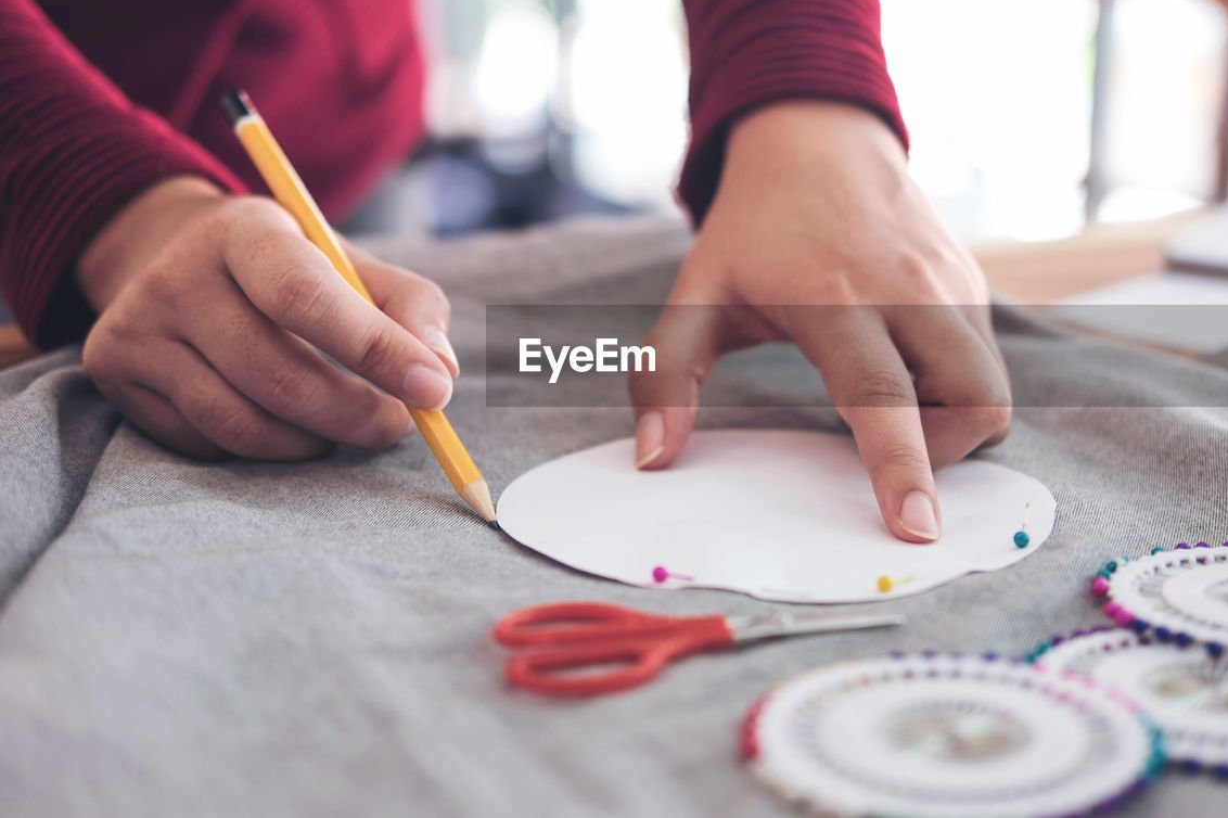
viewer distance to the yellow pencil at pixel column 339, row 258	55.9 cm
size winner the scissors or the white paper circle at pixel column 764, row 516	The white paper circle
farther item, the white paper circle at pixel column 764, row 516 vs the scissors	The white paper circle
